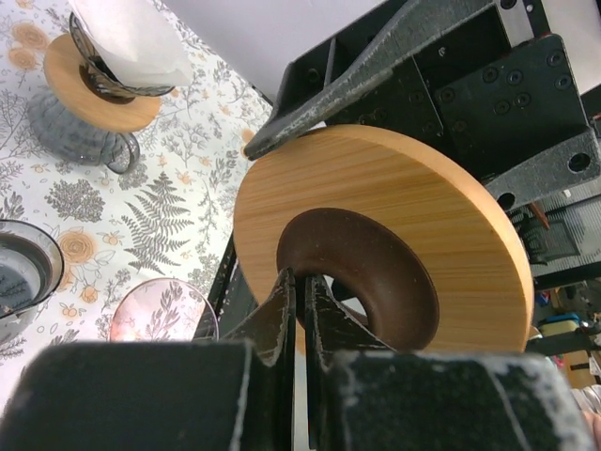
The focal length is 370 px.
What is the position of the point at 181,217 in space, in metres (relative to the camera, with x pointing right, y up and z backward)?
(-0.184, 0.013, -0.545)

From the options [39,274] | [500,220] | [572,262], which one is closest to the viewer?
[500,220]

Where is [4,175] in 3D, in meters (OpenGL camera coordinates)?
(-0.330, 0.056, -0.398)

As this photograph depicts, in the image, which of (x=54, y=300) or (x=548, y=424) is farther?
(x=54, y=300)

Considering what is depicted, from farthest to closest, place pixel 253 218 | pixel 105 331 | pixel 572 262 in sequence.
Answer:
pixel 572 262, pixel 105 331, pixel 253 218

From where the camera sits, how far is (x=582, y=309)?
336.3cm

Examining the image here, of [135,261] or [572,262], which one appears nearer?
[135,261]

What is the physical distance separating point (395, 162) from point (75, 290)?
423mm

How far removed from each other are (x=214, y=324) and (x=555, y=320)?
3716 mm

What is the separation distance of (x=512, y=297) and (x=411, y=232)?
0.04 m

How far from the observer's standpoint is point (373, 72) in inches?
4.92

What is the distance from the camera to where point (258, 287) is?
164 millimetres

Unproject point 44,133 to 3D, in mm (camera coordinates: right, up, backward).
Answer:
(-300, 106, -417)

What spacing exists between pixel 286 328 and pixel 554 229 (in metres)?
3.60

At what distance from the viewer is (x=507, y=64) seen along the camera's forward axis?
15.0 cm

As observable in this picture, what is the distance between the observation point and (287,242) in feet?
0.47

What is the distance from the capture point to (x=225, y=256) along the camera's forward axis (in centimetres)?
57.9

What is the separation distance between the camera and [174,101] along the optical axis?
61.3 centimetres

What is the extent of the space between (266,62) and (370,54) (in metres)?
0.76

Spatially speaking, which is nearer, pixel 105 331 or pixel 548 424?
pixel 548 424

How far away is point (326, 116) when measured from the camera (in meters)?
0.12

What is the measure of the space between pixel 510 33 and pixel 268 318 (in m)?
0.15

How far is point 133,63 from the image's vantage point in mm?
366

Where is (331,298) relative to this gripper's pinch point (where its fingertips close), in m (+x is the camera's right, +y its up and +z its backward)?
(0.009, -0.001, 0.043)

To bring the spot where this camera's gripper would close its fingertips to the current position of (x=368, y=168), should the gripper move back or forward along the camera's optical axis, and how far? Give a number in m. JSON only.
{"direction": "back", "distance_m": 0.032}

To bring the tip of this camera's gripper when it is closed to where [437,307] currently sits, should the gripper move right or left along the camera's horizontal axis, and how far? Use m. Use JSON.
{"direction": "right", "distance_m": 0.048}

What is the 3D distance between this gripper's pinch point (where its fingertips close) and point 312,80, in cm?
8.9
